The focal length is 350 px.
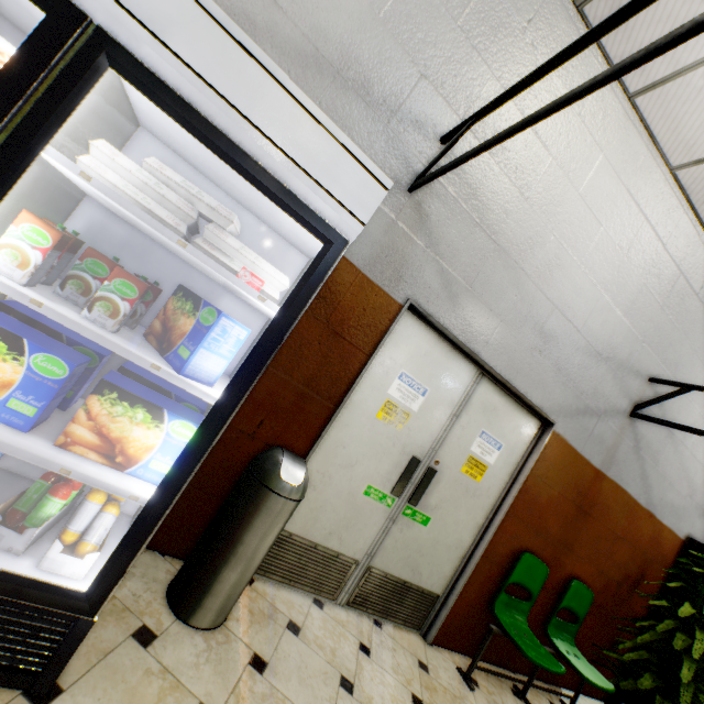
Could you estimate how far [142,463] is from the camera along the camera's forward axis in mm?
1399

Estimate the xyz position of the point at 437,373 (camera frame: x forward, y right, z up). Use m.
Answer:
(2.88, 0.70, -0.18)

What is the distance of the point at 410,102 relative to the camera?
7.90ft

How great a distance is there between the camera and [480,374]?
3.05m

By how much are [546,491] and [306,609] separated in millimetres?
2449

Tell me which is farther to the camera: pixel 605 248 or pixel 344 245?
pixel 605 248

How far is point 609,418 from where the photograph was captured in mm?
3643

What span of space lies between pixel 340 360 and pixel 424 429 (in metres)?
1.00

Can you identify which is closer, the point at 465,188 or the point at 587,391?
the point at 465,188

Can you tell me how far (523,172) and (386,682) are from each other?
12.7 ft

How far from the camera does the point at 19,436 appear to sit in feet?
3.98

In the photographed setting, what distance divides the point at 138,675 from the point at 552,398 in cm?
345

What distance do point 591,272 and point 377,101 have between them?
7.96 ft

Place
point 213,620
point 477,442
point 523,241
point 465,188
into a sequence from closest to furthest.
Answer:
point 213,620 → point 465,188 → point 523,241 → point 477,442

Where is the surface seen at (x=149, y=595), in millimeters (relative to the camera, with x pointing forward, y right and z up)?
(1878, -1083, -1300)

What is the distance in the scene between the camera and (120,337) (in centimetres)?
133

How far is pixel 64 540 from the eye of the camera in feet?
4.78

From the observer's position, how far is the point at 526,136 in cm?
279

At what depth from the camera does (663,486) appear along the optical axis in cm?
418

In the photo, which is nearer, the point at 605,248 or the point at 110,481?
the point at 110,481

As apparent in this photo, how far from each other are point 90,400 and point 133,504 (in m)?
0.89

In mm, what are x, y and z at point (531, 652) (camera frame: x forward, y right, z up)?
(2883, 1473, -2464)

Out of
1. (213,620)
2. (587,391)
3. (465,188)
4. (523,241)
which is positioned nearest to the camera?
(213,620)
